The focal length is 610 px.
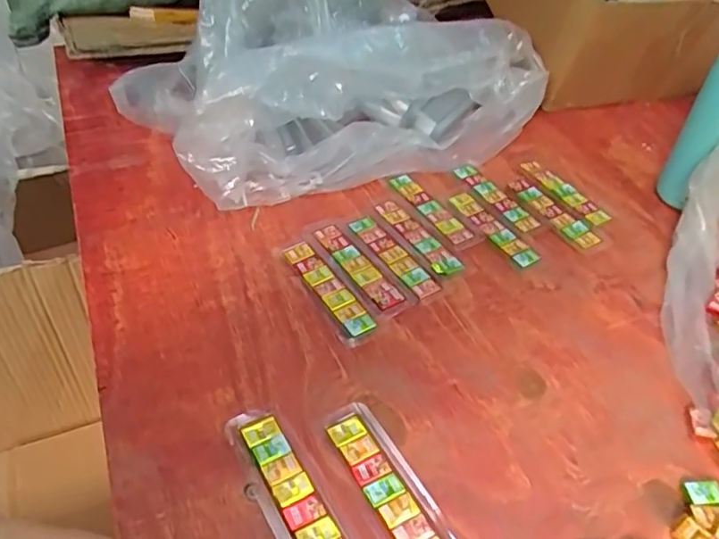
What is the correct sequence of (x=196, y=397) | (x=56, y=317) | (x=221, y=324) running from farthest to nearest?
(x=56, y=317) > (x=221, y=324) > (x=196, y=397)

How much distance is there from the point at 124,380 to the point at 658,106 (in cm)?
79.4

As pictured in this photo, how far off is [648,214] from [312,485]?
488mm

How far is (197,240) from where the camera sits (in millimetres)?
592

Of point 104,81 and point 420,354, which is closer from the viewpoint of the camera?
point 420,354

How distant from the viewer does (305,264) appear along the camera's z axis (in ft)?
1.873

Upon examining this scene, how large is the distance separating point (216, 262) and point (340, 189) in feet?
0.569

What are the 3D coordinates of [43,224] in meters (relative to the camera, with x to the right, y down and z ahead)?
(-0.523, -0.075, 1.000)

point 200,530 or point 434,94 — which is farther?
point 434,94

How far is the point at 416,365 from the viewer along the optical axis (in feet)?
1.653

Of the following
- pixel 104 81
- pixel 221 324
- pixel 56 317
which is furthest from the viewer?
pixel 104 81

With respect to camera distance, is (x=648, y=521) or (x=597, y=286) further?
(x=597, y=286)

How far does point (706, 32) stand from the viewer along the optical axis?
76.1 centimetres

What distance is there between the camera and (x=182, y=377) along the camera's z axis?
1.581ft

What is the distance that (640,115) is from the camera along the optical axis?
84.4 centimetres

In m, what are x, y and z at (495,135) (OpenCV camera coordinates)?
(0.167, -0.165, 0.743)

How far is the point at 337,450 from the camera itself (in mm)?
437

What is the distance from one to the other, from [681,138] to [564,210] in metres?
0.144

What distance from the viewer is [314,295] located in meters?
0.545

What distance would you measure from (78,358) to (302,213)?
0.369 m

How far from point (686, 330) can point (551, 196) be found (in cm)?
21.0

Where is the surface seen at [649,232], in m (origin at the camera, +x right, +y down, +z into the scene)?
(0.313, -0.040, 0.653)

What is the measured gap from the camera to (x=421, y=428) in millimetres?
461
